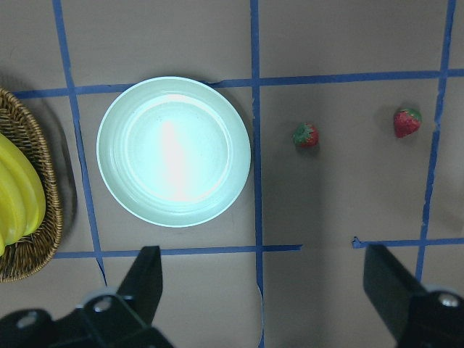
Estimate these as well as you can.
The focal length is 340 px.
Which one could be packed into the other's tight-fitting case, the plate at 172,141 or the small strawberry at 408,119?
The small strawberry

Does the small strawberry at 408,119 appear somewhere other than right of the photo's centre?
No

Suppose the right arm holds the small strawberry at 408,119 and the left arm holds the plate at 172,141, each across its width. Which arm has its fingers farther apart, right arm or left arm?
Left arm

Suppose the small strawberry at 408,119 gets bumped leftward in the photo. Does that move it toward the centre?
Yes

